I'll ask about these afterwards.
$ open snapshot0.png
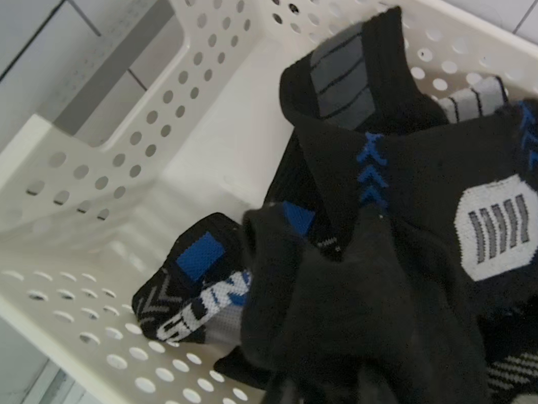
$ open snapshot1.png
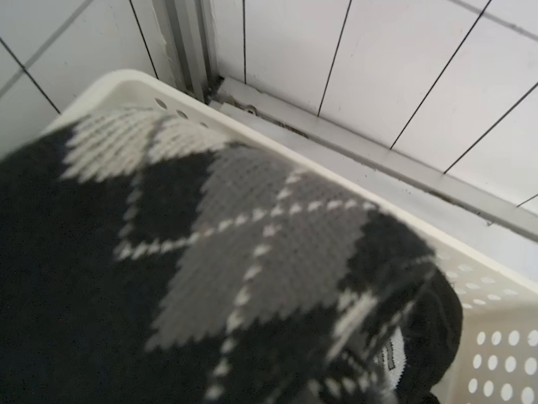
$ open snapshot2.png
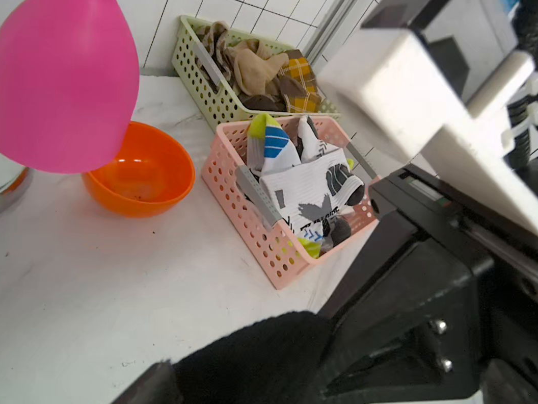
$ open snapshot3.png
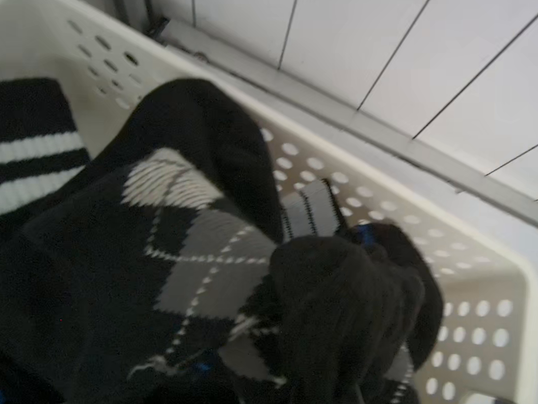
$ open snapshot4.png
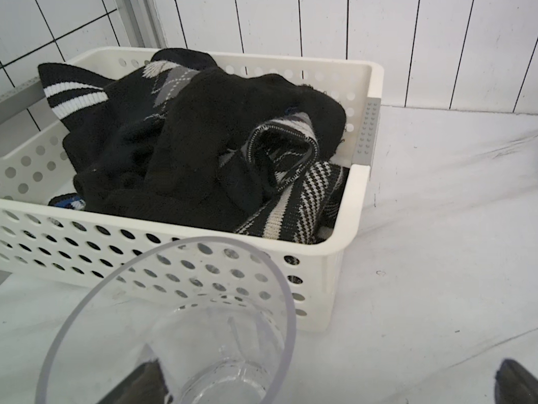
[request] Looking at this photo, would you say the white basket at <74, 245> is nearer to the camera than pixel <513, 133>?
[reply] yes
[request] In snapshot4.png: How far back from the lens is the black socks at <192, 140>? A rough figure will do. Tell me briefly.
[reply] The depth is 0.24m.
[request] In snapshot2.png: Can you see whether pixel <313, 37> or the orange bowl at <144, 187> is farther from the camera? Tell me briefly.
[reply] I'd go with pixel <313, 37>.
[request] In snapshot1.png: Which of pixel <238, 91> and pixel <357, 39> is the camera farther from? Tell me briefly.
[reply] That would be pixel <238, 91>.
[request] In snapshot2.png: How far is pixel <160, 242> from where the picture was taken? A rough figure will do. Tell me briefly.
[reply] Maybe 0.41m.
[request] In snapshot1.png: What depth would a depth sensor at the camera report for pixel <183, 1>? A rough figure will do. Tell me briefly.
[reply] 0.25m, roughly.
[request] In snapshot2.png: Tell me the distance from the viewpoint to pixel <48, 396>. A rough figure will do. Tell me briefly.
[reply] Looks like 0.29m.
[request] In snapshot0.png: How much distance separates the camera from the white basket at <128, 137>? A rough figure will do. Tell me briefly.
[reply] Its depth is about 0.20m.
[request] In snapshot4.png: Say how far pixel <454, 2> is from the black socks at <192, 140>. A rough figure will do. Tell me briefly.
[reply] It's about 0.32m.
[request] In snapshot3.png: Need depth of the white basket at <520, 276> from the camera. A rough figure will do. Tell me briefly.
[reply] I'd say 0.16m.
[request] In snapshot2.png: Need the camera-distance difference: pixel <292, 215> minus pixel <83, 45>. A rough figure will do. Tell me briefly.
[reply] It's 0.25m deeper.
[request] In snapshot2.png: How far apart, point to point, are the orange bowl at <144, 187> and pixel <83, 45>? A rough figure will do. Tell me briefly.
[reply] It comes to 0.23m.
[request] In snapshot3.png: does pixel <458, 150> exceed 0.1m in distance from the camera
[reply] yes
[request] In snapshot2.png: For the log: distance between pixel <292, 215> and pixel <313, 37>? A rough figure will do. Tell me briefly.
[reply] About 0.53m apart.
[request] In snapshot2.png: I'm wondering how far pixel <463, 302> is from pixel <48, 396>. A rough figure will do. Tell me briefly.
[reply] I'd say 0.30m.
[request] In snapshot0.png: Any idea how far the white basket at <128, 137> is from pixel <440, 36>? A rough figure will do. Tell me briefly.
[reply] About 0.18m.
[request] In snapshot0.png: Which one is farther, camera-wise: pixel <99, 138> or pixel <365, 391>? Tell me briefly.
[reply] Pixel <99, 138> sits farther back.
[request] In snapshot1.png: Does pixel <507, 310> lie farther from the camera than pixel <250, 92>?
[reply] no
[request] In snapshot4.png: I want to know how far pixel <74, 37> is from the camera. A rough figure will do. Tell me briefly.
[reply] Approximately 0.38m.
